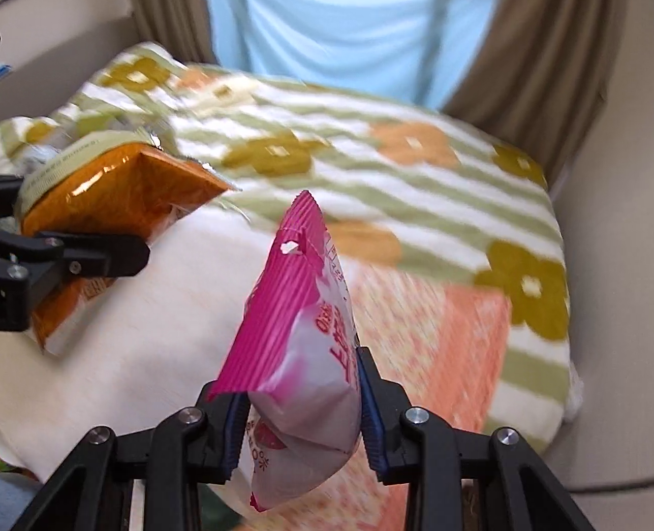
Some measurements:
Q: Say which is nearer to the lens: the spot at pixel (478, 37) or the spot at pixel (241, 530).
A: Going with the spot at pixel (241, 530).
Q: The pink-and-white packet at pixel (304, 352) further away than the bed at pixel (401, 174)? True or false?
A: false
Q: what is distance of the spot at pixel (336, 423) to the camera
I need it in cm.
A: That's 8.1 cm.
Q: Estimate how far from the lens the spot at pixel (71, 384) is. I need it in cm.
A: That's 23.2 cm.
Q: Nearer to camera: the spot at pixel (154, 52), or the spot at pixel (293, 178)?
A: The spot at pixel (293, 178), it seems.
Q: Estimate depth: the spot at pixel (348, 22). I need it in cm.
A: 107.1 cm or so.
